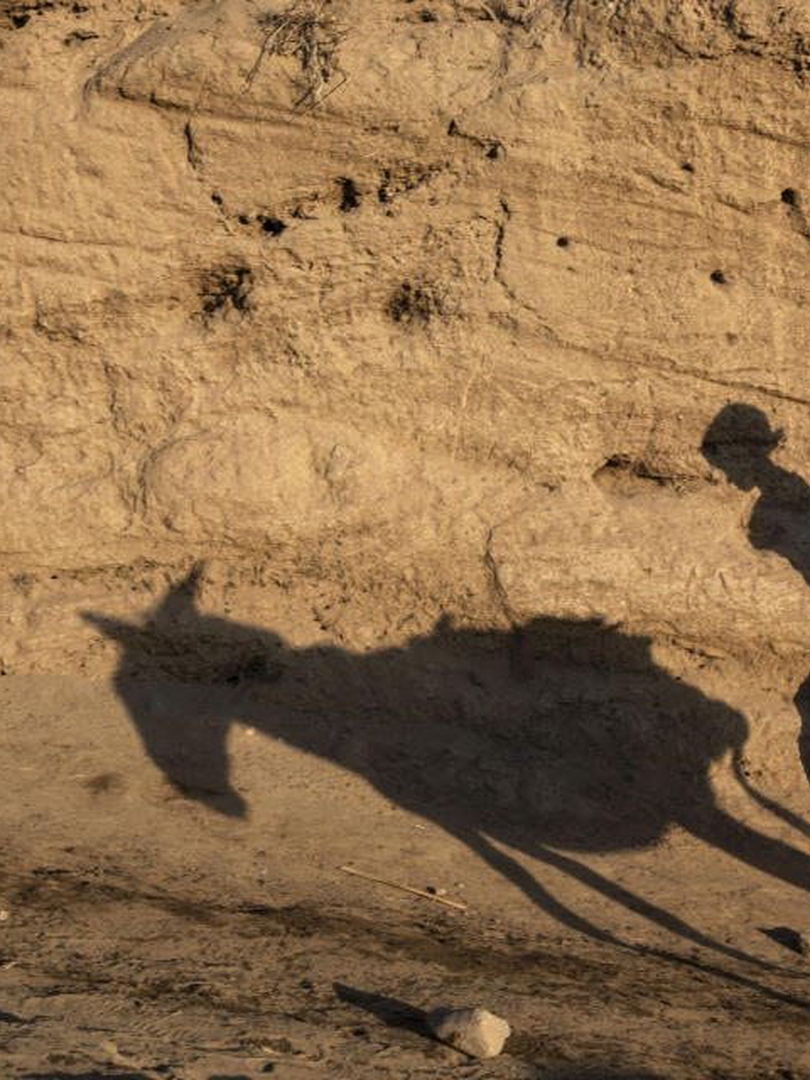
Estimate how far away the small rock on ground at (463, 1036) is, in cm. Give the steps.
Endpoints: (427, 1014), (502, 1052)
Actual span ≈ 15.7 cm
Apparent span = √((502 - 427)² + (1052 - 1014)²) = 84 px
Focal length ≈ 1220 px
Depth = focal length × actual span / apparent span = 1220 × 15.7 / 84 = 228.0 cm
